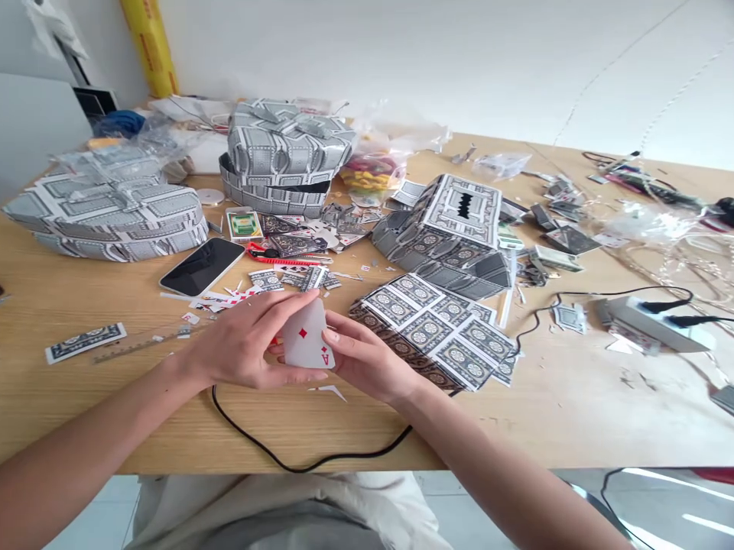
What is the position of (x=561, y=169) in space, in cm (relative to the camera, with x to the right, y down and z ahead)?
(67.0, -51.1, 113.0)

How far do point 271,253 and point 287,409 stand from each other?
29.2 cm

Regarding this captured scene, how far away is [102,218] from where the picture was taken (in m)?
0.221

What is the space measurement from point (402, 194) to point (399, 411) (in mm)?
604

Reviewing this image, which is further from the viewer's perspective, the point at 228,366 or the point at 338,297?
the point at 338,297

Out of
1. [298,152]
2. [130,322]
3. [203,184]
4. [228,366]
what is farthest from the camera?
[203,184]

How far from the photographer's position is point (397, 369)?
0.246 metres

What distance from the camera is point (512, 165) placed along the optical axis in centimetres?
88.4

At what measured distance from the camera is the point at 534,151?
119.7cm

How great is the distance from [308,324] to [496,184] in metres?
0.898

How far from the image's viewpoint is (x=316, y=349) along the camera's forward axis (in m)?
0.238

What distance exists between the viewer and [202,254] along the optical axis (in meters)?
0.391

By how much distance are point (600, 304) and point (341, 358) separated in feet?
1.945

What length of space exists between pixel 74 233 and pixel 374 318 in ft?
1.404

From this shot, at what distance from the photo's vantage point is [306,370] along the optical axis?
0.227 m

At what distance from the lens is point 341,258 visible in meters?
0.469

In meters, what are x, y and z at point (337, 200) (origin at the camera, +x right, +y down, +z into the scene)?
(-0.072, -0.242, 0.587)

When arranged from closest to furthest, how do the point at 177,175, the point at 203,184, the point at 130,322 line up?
1. the point at 130,322
2. the point at 177,175
3. the point at 203,184

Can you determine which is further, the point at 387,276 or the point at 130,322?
the point at 387,276

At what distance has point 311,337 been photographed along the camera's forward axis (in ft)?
0.784

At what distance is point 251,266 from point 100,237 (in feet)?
0.712

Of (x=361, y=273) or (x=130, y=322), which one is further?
(x=361, y=273)

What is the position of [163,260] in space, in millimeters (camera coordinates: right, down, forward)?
(-332, -33, 321)
